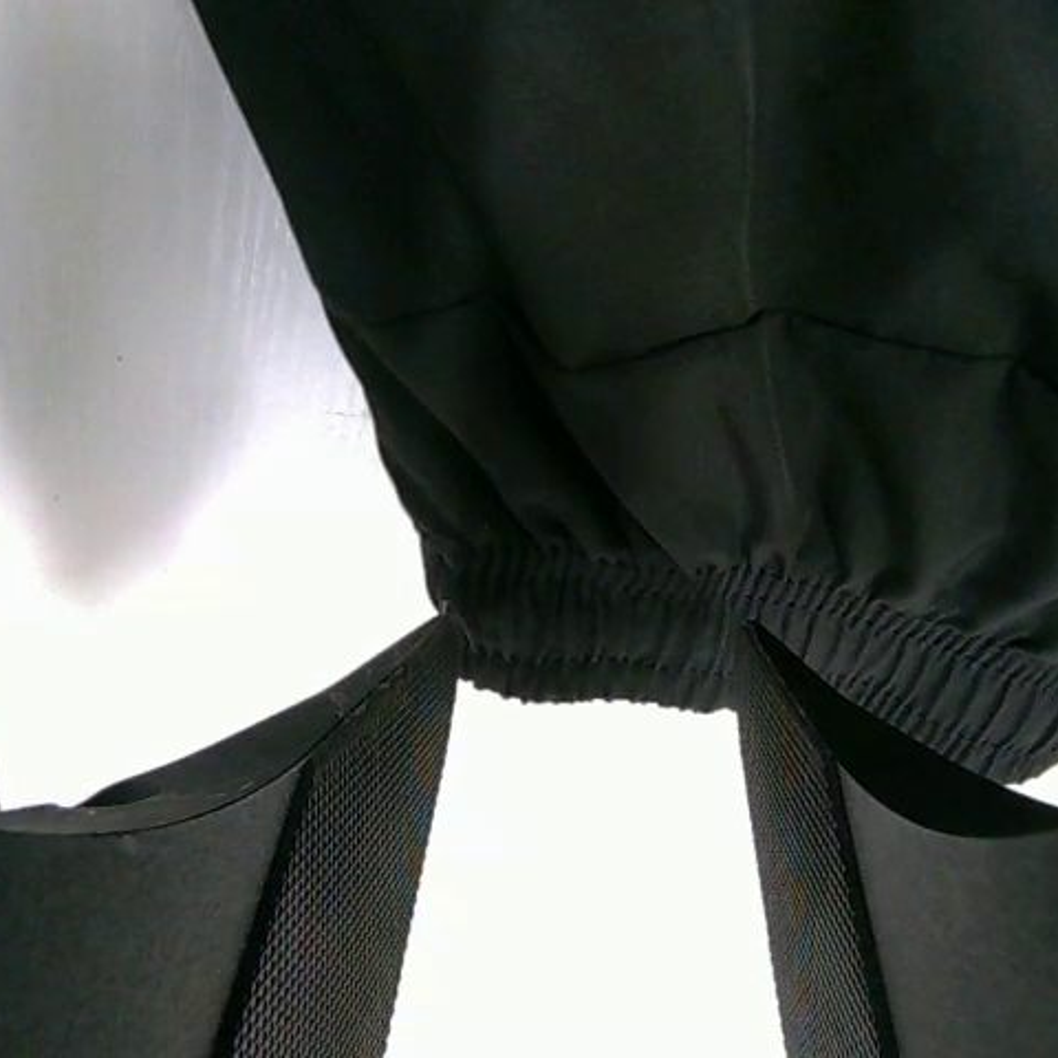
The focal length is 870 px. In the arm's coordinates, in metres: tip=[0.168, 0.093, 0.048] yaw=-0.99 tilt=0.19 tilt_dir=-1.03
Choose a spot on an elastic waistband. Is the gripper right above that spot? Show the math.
Elastic waistband: at (631, 629)
Where the gripper would land: (581, 564)
Gap right in the image: about 0.008 m
Gap up in the image: about -0.014 m
Image right, in the arm's axes = (cos(yaw), sin(yaw)) = (cos(-0.99), sin(-0.99)) = (0.549, -0.836)
Image up, in the arm's axes = (-sin(yaw), cos(yaw)) = (0.836, 0.549)
Move = gap right * image right + gap up * image up = 0.008 * (0.549, -0.836) + (-0.014) * (0.836, 0.549) = (-0.007, -0.014) m
Target = tip + move = (0.168, 0.093) + (-0.007, -0.014) = (0.161, 0.079) m
Length of the move = sqrt((-0.007)^2 + (-0.014)^2) = 0.016 m
Lined up (within 0.02 m)? 0.016 < 0.02, so yes
